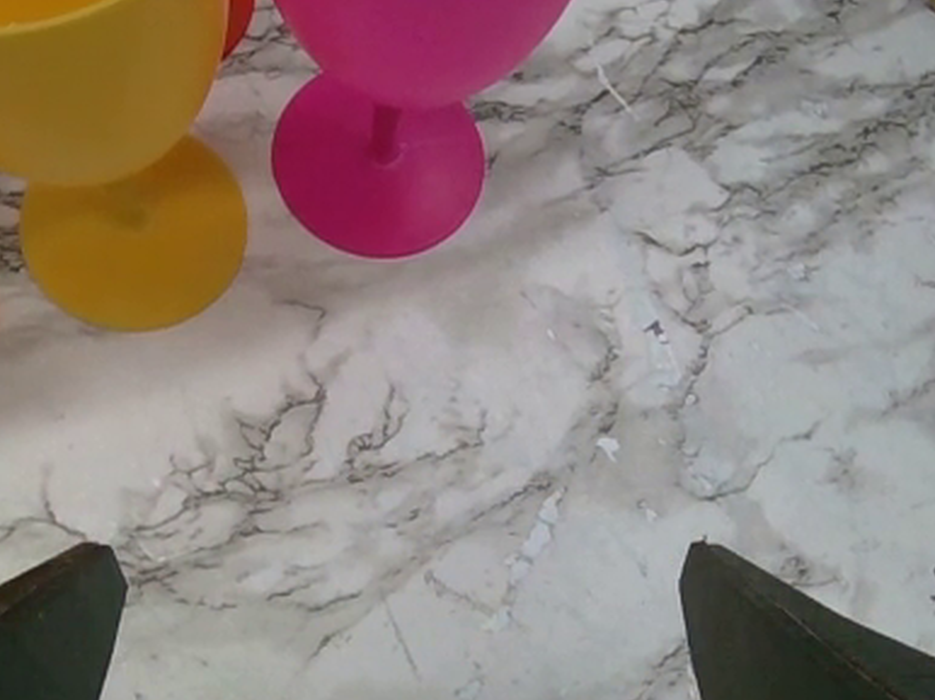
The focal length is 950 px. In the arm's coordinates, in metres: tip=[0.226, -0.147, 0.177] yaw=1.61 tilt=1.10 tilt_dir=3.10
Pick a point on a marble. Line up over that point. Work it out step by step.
Marble: pixel (827, 289)
Going straight down, the gripper lands at: (350, 615)
Error right in the image ≈ 0.175 m
Error up in the image ≈ 0.120 m
Image right, in the arm's axes = (cos(yaw), sin(yaw)) = (cos(1.61), sin(1.61)) = (-0.039, 0.999)
Image up, in the arm's axes = (-sin(yaw), cos(yaw)) = (-0.999, -0.039)
Move = error right * image right + error up * image up = 0.175 * (-0.039, 0.999) + 0.120 * (-0.999, -0.039) = (-0.127, 0.170) m
Target = tip + move = (0.226, -0.147) + (-0.127, 0.170) = (0.099, 0.023) m
Length of the move = sqrt((-0.127)^2 + 0.170^2) = 0.212 m
Lined up before the move (within 0.02 m)? 0.212 >= 0.02, so no
